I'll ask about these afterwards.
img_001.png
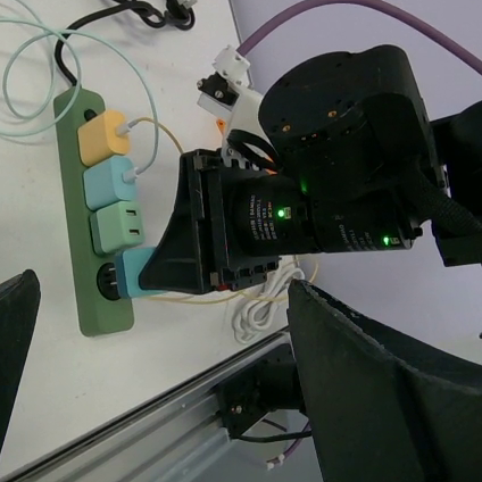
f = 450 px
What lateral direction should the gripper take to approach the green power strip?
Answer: left
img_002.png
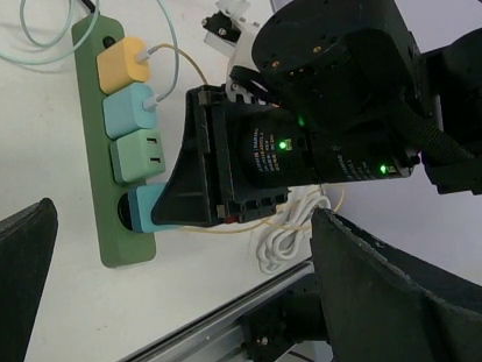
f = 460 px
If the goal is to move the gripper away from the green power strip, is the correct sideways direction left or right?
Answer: right
